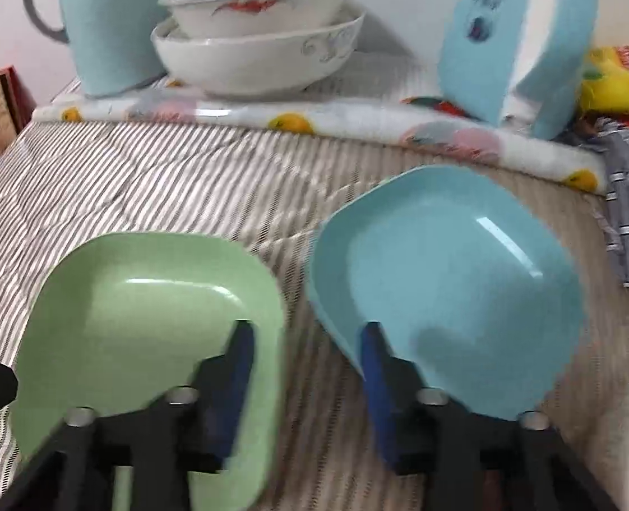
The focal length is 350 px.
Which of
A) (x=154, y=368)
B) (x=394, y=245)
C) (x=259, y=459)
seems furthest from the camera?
(x=394, y=245)

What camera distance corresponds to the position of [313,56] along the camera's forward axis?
8.89 inches

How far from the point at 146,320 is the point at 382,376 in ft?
0.435

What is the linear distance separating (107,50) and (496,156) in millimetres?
386

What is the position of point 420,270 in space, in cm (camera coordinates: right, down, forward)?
(5.9, 0.8, 18.8)

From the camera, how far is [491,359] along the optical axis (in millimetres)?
157

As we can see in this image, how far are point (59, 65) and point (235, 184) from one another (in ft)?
1.729

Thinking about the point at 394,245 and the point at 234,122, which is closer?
the point at 394,245

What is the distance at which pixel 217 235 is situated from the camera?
0.684 ft

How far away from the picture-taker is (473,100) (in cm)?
25.5

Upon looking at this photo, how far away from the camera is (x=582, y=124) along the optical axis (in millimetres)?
256

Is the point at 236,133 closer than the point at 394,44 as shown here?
Yes

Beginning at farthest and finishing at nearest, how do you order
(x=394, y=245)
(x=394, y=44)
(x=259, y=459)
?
(x=394, y=44), (x=394, y=245), (x=259, y=459)

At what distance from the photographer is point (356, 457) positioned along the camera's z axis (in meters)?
0.141

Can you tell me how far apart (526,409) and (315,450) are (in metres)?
0.099

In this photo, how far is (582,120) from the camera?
10.13 inches

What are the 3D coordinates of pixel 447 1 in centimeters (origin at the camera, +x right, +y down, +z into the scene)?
(15.3, -28.4, 29.1)

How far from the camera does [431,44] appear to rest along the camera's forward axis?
0.339 m

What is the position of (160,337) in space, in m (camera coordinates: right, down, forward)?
(-0.079, 0.043, 0.161)

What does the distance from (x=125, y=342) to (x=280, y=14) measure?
239 mm

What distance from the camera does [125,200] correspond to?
0.228 metres

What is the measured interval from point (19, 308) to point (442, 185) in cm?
30.3
